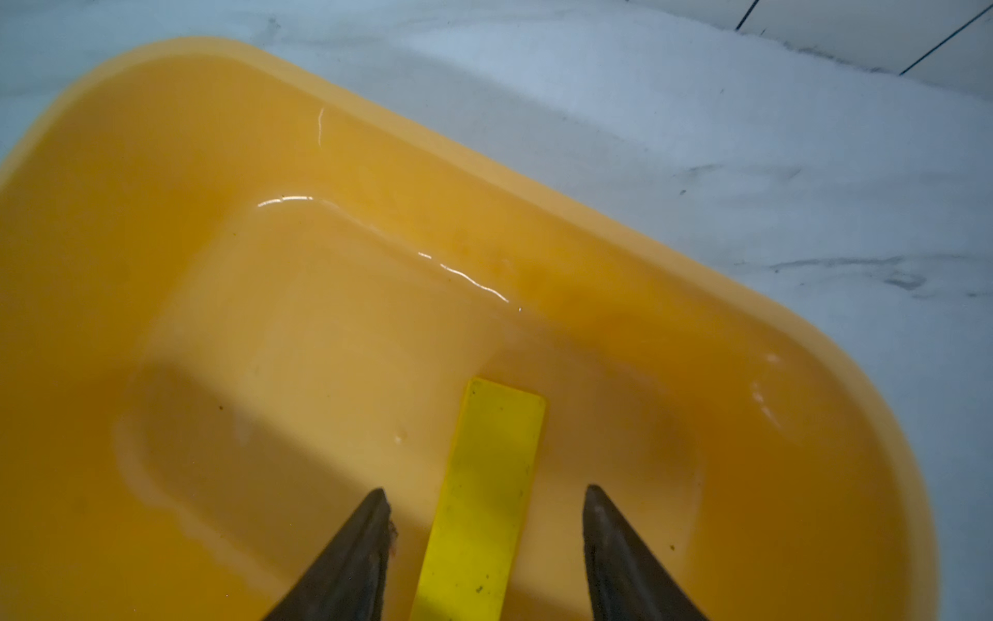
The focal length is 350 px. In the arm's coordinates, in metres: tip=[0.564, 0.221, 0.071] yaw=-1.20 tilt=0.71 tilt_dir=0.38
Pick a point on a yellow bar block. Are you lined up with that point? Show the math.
Yellow bar block: pixel (481, 512)
Where the gripper would land if lowered straight down: (484, 483)
Offset right in the picture ~ 0.000 m
Offset up in the picture ~ -0.009 m
Picture right, in the arm's axes = (cos(yaw), sin(yaw)) = (cos(-1.20), sin(-1.20)) = (0.362, -0.932)
Picture up, in the arm's axes = (-sin(yaw), cos(yaw)) = (0.932, 0.362)
Move = offset right * picture right + offset up * picture up = 0.000 * (0.362, -0.932) + (-0.009) * (0.932, 0.362) = (-0.008, -0.003) m
New position = tip + move = (0.564, 0.221) + (-0.008, -0.003) = (0.556, 0.218) m
Length of the move = sqrt((-0.008)**2 + (-0.003)**2) = 0.009 m
Lined up (within 0.02 m)? 0.009 < 0.02, so yes
